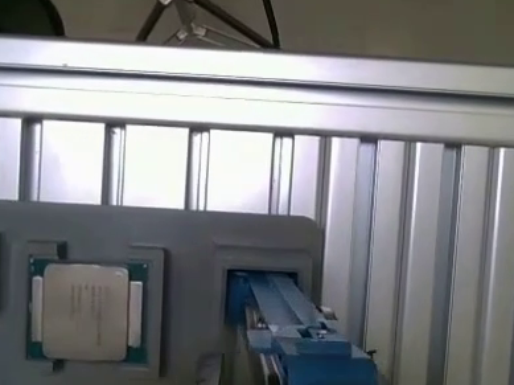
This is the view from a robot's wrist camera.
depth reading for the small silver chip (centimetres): 22.8
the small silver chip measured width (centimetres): 3.8
